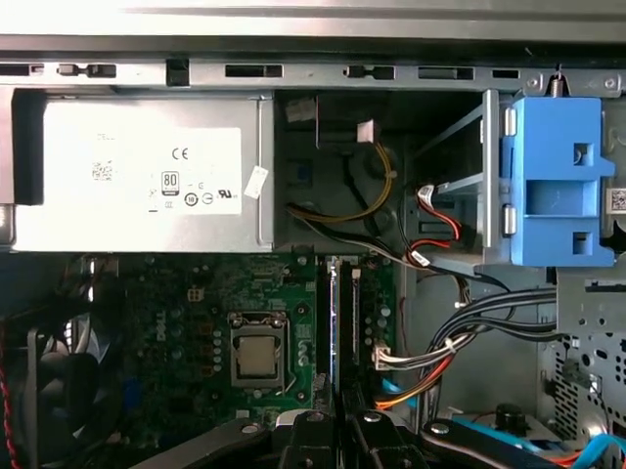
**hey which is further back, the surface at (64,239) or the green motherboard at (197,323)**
The green motherboard at (197,323)

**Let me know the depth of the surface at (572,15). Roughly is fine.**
About 181 mm

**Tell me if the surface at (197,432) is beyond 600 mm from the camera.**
Nope

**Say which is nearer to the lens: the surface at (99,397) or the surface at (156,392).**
The surface at (99,397)

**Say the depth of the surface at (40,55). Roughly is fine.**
About 179 mm

